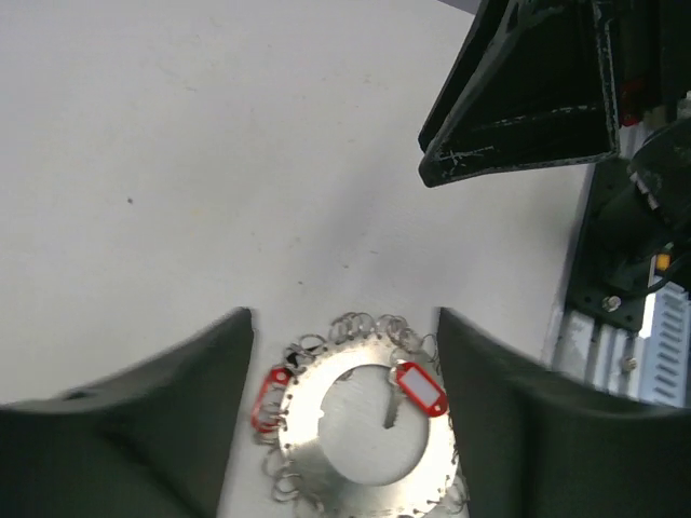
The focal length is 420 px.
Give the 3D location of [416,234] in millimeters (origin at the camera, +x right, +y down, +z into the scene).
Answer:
(65, -27, 395)

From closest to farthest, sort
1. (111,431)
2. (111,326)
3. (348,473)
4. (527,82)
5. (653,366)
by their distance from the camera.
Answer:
(111,431) < (527,82) < (348,473) < (111,326) < (653,366)

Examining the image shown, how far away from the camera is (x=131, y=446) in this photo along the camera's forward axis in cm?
7.8

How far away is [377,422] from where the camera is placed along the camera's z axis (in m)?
0.323

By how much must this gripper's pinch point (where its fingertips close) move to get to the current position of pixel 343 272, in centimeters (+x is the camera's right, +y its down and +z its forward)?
(-0.2, -1.0, 22.2)

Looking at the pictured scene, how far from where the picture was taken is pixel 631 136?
469 millimetres

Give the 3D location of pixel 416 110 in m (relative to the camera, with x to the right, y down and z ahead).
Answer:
(0.076, -0.166, 0.459)

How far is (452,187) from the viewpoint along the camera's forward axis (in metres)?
0.422

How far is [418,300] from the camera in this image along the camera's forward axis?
1.209 ft

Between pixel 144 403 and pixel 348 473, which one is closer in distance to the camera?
pixel 144 403

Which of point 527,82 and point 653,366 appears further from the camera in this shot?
point 653,366

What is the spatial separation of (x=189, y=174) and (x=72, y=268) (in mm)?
127

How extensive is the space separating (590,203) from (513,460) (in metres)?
0.407

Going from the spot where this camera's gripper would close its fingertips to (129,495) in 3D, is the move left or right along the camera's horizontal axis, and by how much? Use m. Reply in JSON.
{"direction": "left", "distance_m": 0.041}

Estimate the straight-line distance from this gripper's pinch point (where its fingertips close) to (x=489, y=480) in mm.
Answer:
67

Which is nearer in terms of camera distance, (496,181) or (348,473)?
(348,473)

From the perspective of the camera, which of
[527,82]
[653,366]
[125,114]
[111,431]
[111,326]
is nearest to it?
[111,431]

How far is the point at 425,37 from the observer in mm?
510

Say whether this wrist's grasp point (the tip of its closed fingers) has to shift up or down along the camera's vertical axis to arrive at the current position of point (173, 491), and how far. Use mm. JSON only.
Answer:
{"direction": "down", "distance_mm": 35}

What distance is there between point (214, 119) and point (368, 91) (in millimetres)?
168

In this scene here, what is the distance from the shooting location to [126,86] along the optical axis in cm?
42.6

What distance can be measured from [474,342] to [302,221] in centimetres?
27.8

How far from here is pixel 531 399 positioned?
8.7cm

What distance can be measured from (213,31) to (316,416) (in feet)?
1.398

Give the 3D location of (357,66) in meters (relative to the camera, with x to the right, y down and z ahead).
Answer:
(0.014, -0.223, 0.476)

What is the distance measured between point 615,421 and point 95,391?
84 mm

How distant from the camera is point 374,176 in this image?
417mm
